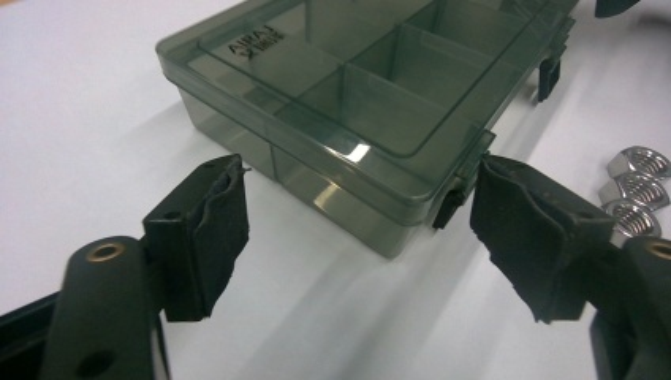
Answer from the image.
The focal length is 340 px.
Q: Is the distance from the camera to pixel (530, 171) greater than the distance to pixel (54, 110)?
A: Nope
Q: Depth-wise, pixel (127, 268) or the black latch @ (450, 200): which comes first?
A: pixel (127, 268)
Q: What's the depth of pixel (518, 59) in this frame in millimetres?
A: 157
Q: is pixel (103, 187) further away than 90 mm from cam
A: Yep
